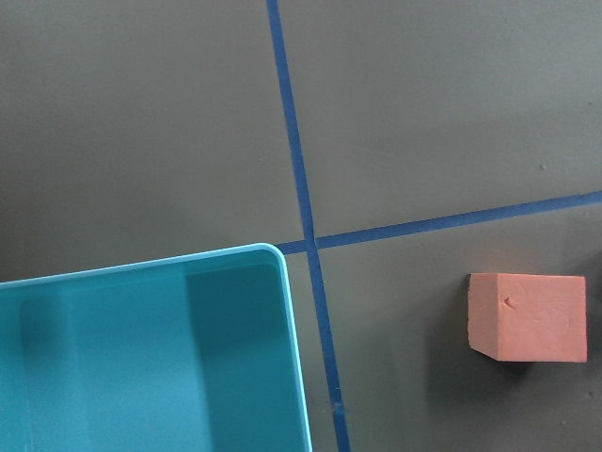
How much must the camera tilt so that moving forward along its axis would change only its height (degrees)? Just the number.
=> 5
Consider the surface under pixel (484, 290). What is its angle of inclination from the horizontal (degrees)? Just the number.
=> 89
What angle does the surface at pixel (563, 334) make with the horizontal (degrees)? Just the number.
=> 3
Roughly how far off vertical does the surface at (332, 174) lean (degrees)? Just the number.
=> 90
